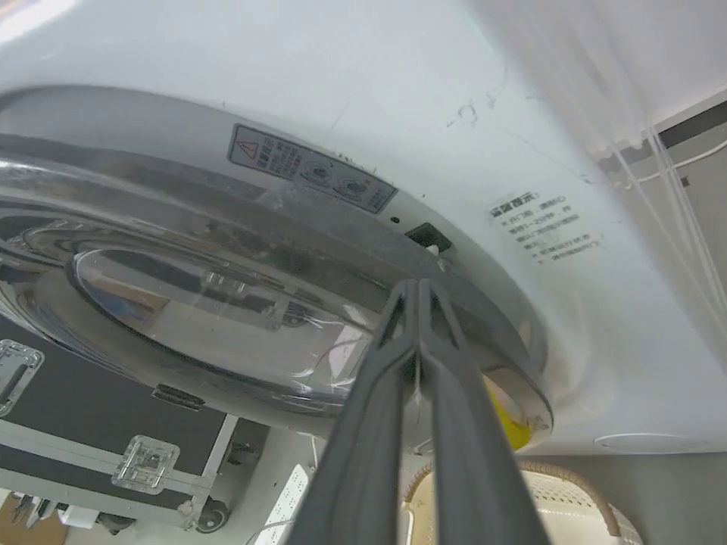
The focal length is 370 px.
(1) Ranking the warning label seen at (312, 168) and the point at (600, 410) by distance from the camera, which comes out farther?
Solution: The point at (600, 410)
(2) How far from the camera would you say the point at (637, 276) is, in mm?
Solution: 159 millimetres
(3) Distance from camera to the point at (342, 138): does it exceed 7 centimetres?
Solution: Yes
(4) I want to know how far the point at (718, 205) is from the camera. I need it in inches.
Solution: 20.3 inches
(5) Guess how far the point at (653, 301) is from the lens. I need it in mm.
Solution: 168 millimetres
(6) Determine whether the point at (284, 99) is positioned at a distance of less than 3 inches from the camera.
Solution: No
